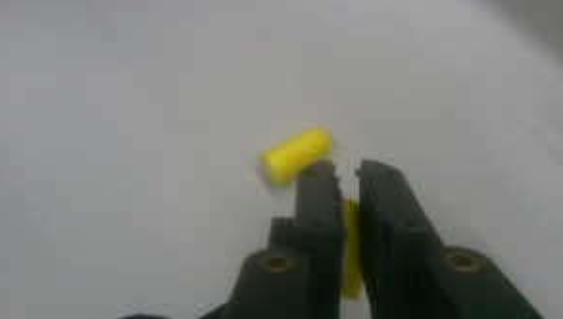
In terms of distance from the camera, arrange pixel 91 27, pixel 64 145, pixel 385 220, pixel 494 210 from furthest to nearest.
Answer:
pixel 91 27
pixel 64 145
pixel 494 210
pixel 385 220

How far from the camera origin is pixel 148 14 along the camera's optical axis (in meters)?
0.18

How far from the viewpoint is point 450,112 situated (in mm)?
153

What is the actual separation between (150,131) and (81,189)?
0.102ft

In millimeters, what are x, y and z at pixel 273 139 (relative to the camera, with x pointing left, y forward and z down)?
(2, 154, -7)

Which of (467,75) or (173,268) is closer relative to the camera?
(173,268)

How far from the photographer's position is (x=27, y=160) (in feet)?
0.52

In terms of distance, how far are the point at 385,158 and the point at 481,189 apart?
34 millimetres

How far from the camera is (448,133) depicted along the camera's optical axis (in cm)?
14.9

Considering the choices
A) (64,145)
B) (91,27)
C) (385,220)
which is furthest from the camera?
(91,27)

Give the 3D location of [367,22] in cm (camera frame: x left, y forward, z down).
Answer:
(-3.6, 17.3, -5.8)

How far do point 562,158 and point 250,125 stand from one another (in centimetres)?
11.3

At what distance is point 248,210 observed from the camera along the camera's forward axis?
143 millimetres

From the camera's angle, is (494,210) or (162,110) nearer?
(494,210)

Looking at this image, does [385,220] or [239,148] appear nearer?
[385,220]

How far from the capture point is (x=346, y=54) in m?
0.17

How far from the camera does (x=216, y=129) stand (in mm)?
157

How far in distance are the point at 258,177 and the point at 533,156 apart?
0.10 metres

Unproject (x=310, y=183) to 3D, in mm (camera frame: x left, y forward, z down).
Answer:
(-7, 94, 5)

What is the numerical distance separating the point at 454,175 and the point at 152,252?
0.346ft

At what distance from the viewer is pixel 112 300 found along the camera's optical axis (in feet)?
0.44

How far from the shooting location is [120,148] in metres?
0.16

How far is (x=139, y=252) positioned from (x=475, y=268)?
0.11 metres
